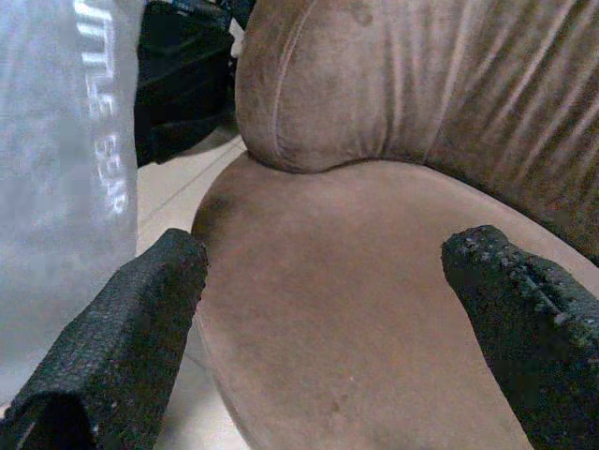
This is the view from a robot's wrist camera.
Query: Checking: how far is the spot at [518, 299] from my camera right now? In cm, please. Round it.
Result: Somewhere near 7 centimeters.
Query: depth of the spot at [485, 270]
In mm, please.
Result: I'd estimate 84 millimeters.
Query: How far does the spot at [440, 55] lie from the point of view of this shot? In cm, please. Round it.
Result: The camera is 53 centimeters from the spot at [440, 55].
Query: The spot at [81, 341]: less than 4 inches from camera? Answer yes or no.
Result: Yes.
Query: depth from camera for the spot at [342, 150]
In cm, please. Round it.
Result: That's 57 centimeters.
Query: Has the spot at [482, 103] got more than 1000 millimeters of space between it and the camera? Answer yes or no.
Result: No.
